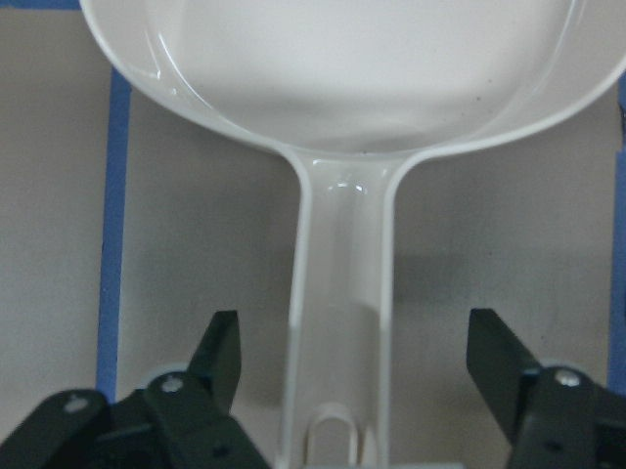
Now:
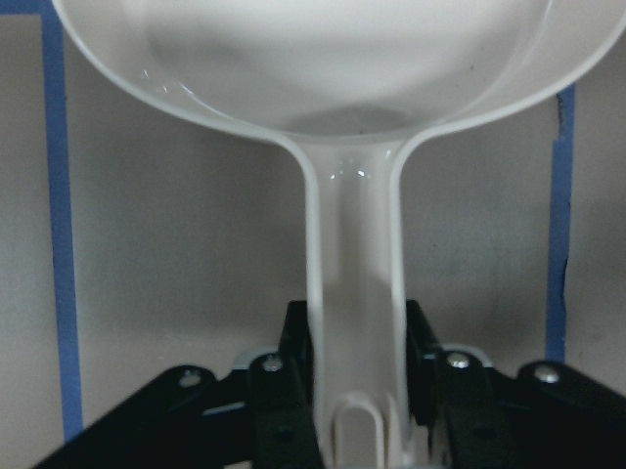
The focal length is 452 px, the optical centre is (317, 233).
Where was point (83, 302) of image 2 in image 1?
[128, 302]
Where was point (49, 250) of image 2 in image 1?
[99, 248]
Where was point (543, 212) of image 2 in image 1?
[605, 226]
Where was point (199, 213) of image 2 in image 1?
[248, 216]
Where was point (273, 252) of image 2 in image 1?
hidden
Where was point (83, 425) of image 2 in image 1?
hidden
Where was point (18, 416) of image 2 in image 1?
hidden
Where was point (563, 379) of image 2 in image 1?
on the gripper
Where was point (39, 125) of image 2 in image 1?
[98, 127]
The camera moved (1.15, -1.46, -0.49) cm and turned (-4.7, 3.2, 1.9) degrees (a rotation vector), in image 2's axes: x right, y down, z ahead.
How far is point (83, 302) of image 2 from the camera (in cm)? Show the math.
Same point in image 1: (128, 302)
Lens distortion: small
Without the rotation = (128, 302) rotated by (4.7, -3.2, -1.9) degrees = (101, 272)
Disparity in y = 272 - 302 = -30 px
Pixels from centre = 272 - 233 = 39 px
Depth = (focal length * move down - pixels from centre * move ahead) / disparity = (452 * (-1.46) - 39 * (-0.49)) / (-30) = (-659.92 - (-19.11)) / (-30) = -640.81 / (-30) = 21.4 cm
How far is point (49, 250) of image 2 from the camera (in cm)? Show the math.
Same point in image 1: (99, 248)
Lens distortion: small
Without the rotation = (99, 248) rotated by (4.7, -3.2, -1.9) degrees = (67, 219)
Disparity in y = 219 - 250 = -31 px
Pixels from centre = 219 - 233 = -14 px
Depth = (focal length * move down - pixels from centre * move ahead) / disparity = (452 * (-1.46) - (-14) * (-0.49)) / (-31) = (-659.92 - 6.86) / (-31) = -666.78 / (-31) = 21.5 cm
